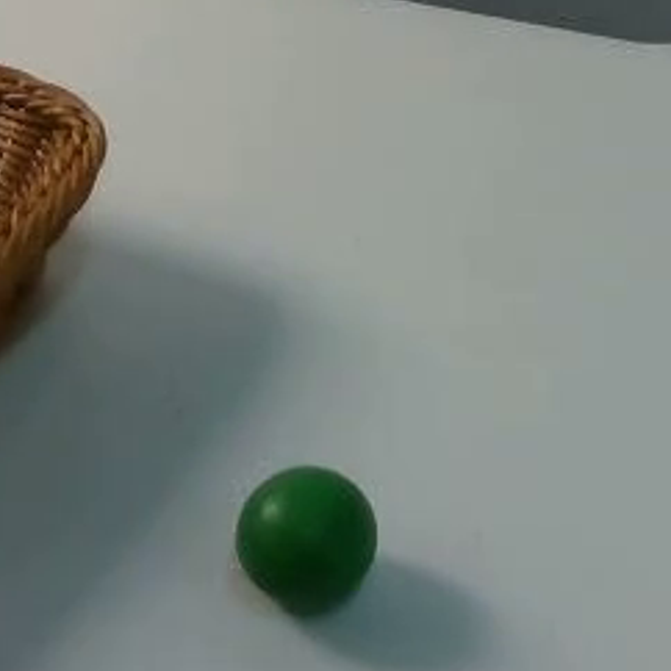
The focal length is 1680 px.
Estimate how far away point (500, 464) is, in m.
0.59
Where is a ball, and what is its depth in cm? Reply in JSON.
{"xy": [309, 539], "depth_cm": 51.6}
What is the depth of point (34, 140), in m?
0.62
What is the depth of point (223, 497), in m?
0.57
